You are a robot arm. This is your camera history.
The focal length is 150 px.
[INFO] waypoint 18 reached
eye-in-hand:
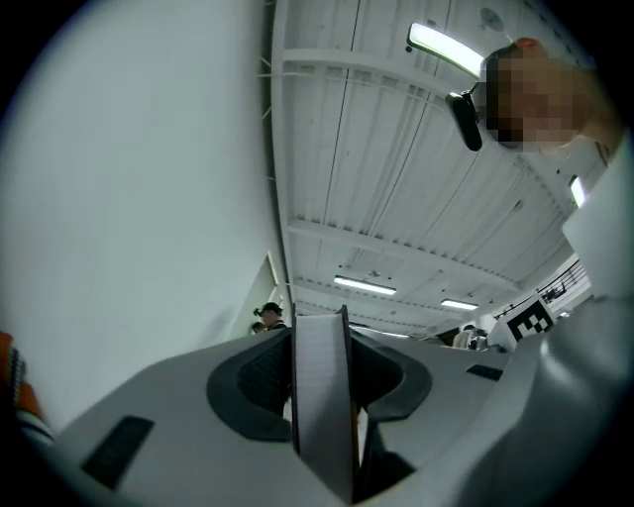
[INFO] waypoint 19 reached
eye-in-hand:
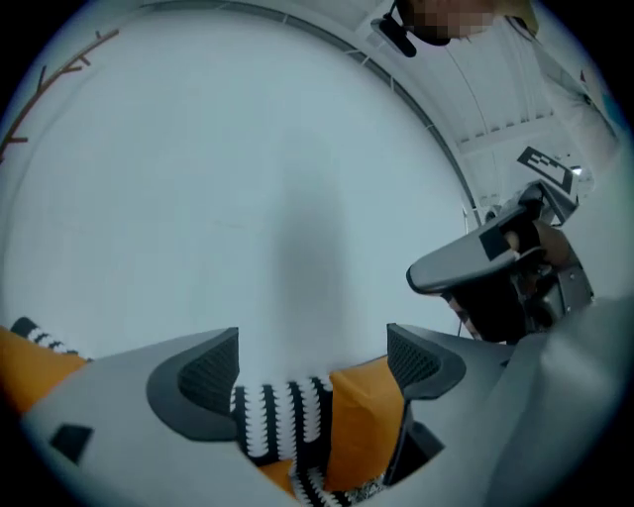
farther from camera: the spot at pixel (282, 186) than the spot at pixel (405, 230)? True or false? false
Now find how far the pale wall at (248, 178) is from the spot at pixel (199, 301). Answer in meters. 0.29 metres
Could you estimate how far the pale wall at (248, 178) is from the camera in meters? 0.32 metres
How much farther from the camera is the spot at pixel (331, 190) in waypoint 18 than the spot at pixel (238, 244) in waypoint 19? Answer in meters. 1.44 metres
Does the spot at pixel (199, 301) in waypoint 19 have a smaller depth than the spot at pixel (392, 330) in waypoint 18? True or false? true
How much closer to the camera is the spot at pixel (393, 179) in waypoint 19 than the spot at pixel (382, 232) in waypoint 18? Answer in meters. 1.38 metres
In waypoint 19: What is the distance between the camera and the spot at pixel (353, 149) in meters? 0.51 metres
